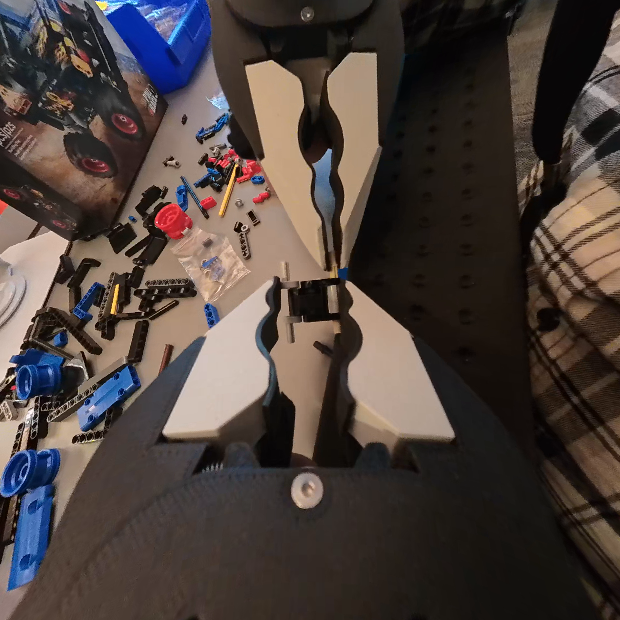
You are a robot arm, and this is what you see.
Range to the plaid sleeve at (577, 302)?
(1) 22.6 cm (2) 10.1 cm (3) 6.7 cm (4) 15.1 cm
2
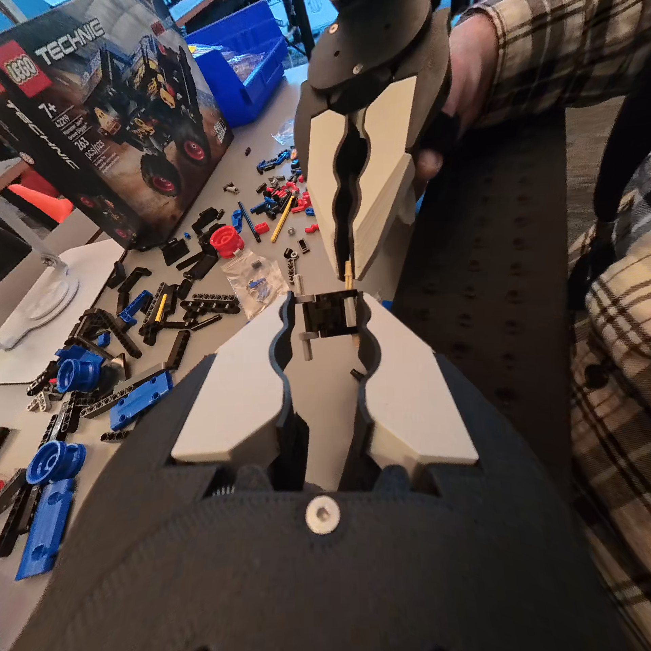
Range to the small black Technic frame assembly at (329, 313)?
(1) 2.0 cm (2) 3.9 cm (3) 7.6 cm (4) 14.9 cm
4
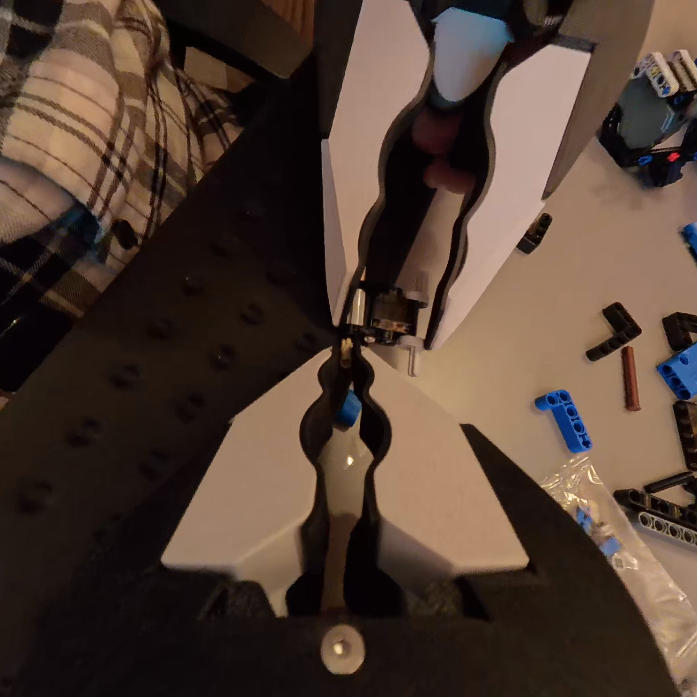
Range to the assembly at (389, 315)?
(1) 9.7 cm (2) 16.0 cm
2
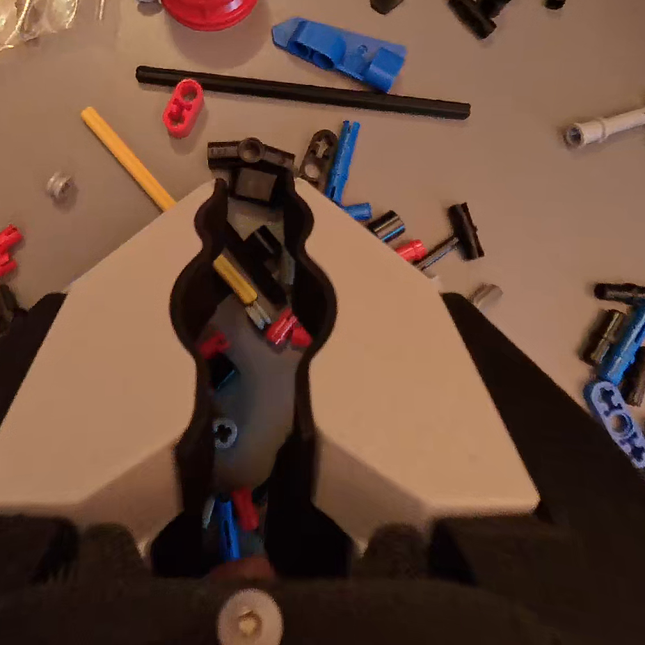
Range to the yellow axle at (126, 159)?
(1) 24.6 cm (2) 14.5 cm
2
